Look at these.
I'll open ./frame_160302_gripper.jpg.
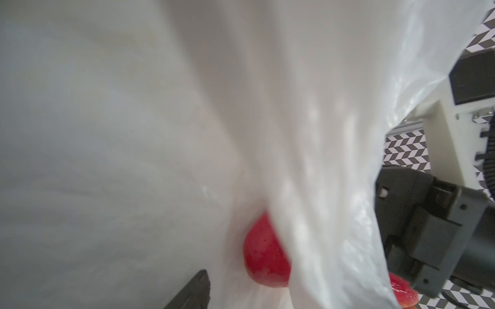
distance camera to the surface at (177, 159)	4 in
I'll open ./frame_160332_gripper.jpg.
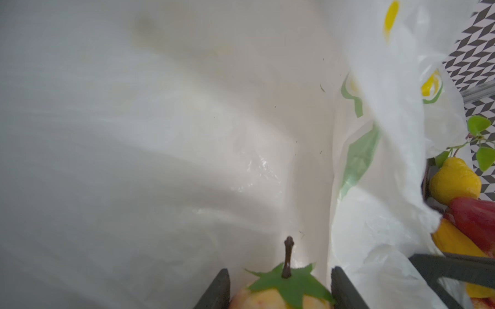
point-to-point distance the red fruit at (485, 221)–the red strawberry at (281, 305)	11 in
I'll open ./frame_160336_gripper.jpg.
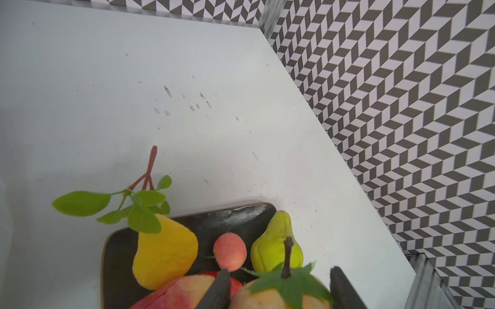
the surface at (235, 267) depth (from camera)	8 in
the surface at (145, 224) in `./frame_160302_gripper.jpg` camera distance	4 in
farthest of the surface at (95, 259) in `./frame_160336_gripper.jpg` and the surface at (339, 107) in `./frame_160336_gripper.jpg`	the surface at (339, 107) in `./frame_160336_gripper.jpg`
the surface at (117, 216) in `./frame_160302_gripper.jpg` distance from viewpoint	3 in
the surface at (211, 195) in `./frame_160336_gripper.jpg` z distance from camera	11 in
